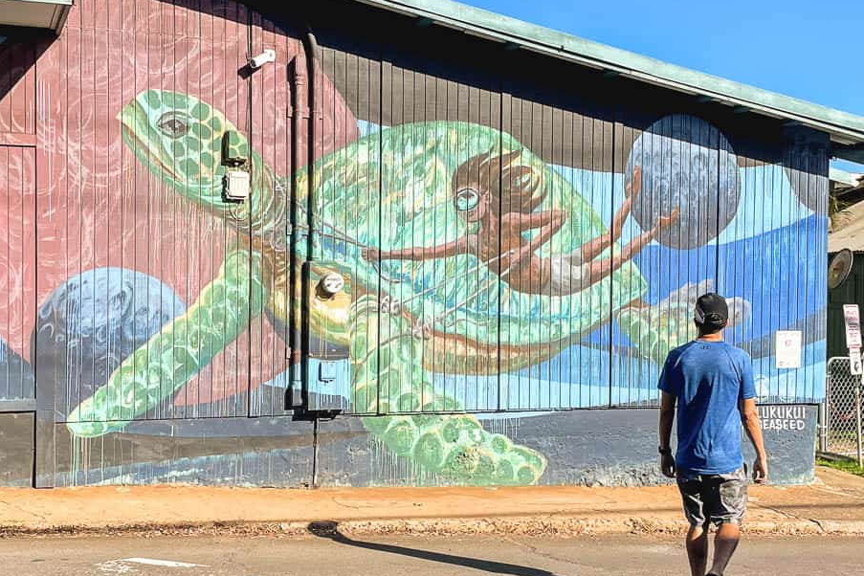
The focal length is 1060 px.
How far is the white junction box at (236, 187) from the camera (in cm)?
1029.7
